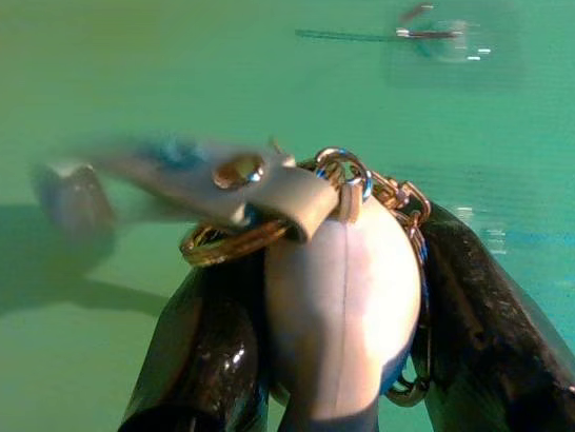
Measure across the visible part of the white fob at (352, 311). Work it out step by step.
Real span ~ 2.4 cm
Endpoints: (269, 320), (419, 304)
Apparent span = sqrt((419 - 269)**2 + (320 - 304)**2) = 151 px
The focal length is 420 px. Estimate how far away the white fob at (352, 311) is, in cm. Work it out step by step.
Depth = focal length * real span / apparent span = 420 * 2.4 / 151 = 6.7 cm
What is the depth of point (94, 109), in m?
0.222
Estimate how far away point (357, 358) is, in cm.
6.1
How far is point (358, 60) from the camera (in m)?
0.209
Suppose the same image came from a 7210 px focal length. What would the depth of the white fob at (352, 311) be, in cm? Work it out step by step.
Depth = focal length * real span / apparent span = 7210 * 2.4 / 151 = 114.6 cm
